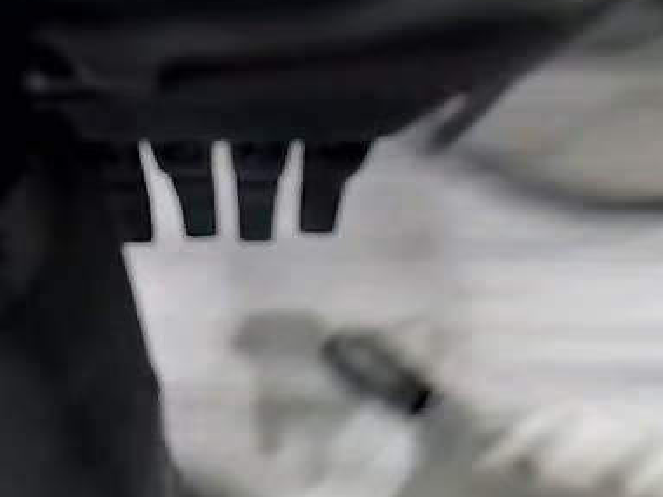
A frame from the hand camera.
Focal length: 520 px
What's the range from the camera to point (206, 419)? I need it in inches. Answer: 22.5 inches.
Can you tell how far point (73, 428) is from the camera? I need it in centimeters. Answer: 5.8 centimeters.
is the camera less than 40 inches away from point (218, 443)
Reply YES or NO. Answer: YES.
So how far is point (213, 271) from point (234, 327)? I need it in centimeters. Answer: 6.8 centimeters.
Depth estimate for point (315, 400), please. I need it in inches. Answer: 22.8 inches.
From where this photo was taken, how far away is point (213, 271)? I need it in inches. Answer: 23.2 inches.
